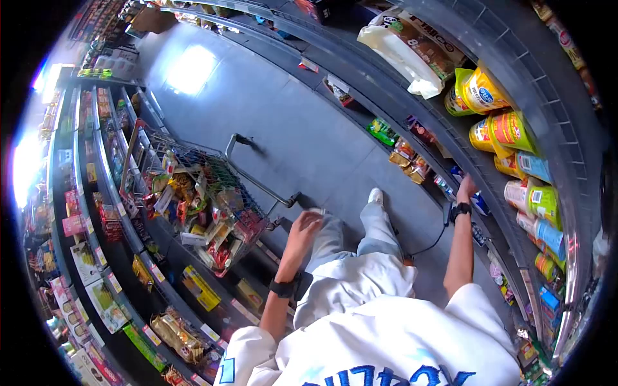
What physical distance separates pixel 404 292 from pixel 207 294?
38.96 inches

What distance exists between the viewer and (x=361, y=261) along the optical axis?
0.446 metres

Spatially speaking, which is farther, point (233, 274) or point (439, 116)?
point (233, 274)

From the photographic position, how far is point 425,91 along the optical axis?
0.322 meters

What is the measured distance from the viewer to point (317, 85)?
1081mm

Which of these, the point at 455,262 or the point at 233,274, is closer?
the point at 455,262

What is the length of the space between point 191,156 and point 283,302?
77.5 centimetres

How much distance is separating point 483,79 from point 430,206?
99.6 cm

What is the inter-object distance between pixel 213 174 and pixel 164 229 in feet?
1.597

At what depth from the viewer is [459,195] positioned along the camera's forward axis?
45.4 cm

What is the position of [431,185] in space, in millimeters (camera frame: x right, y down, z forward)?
(659, -59, 990)

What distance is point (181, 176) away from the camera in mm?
702

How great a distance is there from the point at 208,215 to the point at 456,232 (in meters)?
0.898

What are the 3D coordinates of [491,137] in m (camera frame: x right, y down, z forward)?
(0.346, -0.116, 0.258)

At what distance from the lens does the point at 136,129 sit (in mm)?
1186

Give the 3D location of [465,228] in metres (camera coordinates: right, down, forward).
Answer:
(0.372, 0.080, 0.383)

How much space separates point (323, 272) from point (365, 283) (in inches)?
5.20

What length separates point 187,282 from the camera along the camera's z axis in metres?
0.863

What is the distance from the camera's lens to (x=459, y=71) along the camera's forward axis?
0.820 ft

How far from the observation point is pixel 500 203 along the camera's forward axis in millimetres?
362
